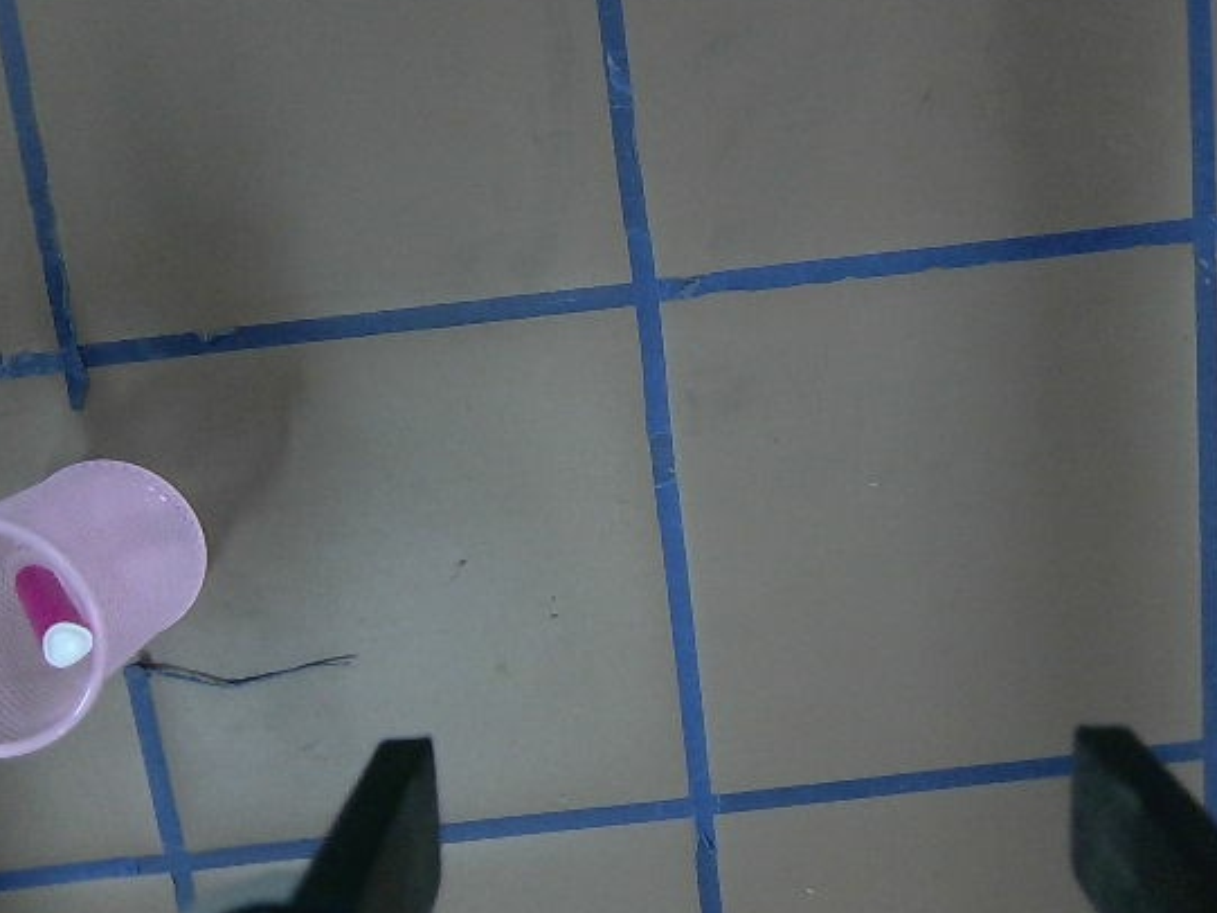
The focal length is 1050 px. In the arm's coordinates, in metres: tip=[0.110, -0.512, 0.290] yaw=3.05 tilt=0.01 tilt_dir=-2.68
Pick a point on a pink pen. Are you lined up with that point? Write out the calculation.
Pink pen: at (59, 626)
Where the gripper would land: (694, 441)
Gap right in the picture ≈ -0.215 m
Gap up in the picture ≈ -0.040 m
Picture right, in the arm's axes = (cos(yaw), sin(yaw)) = (cos(3.05), sin(3.05)) = (-0.996, 0.091)
Picture up, in the arm's axes = (-sin(yaw), cos(yaw)) = (-0.091, -0.996)
Move = gap right · picture right + gap up · picture up = -0.215 · (-0.996, 0.091) + (-0.040) · (-0.091, -0.996) = (0.218, 0.020) m
Target = tip + move = (0.110, -0.512) + (0.218, 0.020) = (0.328, -0.492) m
Distance to move = √(0.218² + 0.020²) = 0.219 m
Lined up (within 0.02 m)? 0.219 ≥ 0.02, so no
